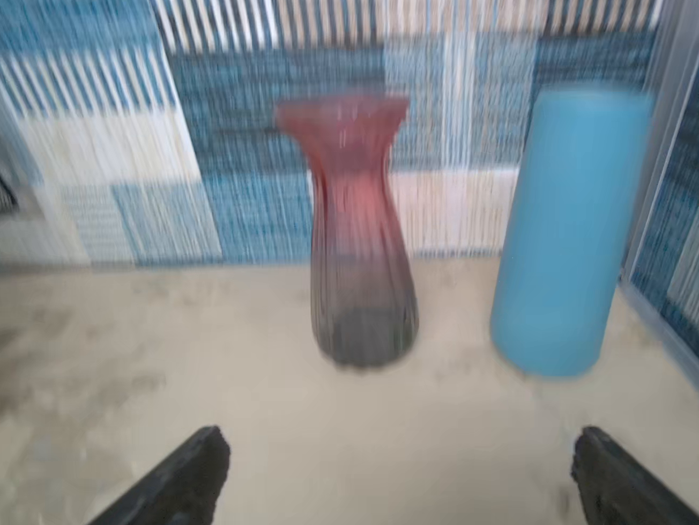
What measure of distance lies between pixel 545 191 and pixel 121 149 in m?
0.518

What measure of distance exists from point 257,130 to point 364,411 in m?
0.343

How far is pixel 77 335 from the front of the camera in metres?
0.444

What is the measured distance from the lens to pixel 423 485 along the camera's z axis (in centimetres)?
25.5

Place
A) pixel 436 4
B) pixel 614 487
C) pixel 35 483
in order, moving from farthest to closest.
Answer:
pixel 436 4
pixel 35 483
pixel 614 487

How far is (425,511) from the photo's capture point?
24.1cm

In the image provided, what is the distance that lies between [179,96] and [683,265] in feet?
2.036

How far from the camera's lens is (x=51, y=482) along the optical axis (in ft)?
0.996

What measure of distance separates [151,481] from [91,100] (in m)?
0.537

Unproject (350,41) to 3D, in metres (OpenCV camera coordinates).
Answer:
(0.003, -0.235, 0.405)

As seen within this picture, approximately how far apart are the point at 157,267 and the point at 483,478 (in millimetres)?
525

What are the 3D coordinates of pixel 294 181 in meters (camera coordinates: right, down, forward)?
(-0.071, -0.102, 0.499)

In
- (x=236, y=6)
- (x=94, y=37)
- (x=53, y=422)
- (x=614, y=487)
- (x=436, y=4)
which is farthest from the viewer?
(x=94, y=37)

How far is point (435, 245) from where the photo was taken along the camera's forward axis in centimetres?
51.3

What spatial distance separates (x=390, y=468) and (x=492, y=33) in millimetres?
415

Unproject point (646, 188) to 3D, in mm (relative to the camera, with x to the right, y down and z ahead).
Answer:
(368, -85, 397)

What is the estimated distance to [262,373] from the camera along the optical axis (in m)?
0.360

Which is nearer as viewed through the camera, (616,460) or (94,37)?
(616,460)

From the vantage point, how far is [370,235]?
0.946 feet

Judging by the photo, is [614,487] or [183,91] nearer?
[614,487]

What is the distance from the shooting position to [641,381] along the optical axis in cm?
28.9

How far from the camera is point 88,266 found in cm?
60.3
